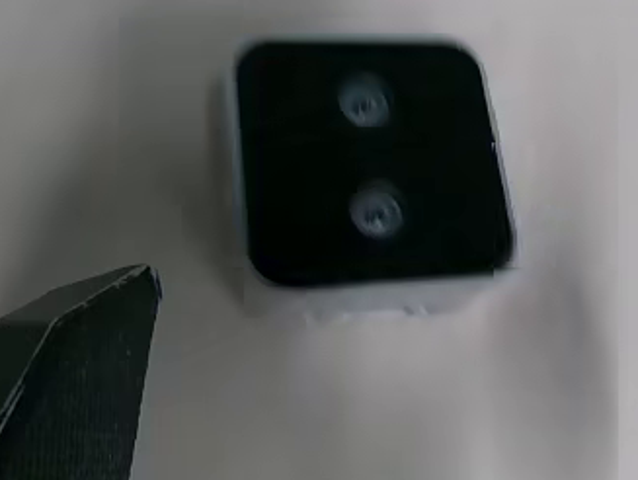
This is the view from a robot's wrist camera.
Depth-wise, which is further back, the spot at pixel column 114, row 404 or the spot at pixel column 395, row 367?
The spot at pixel column 395, row 367
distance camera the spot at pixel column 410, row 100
About 12.2 centimeters
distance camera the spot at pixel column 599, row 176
About 13.7 centimeters
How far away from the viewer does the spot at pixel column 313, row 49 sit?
About 12.1 centimeters
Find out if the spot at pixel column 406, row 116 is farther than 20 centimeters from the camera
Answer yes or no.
No
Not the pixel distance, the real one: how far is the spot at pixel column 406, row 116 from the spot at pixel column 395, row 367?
About 4.0 centimeters
